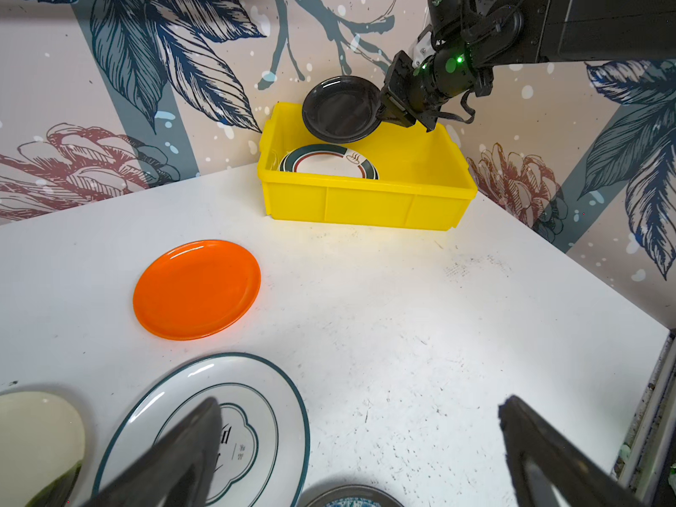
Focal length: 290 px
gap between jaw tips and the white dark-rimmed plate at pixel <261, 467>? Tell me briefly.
I'd put it at 0.26 m.
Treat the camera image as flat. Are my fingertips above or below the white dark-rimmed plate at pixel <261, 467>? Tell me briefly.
The fingertips appear above the white dark-rimmed plate at pixel <261, 467> in the camera image.
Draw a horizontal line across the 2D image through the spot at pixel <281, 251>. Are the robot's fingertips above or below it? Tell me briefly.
In the 2D image, the robot's fingertips are below the spot at pixel <281, 251>.
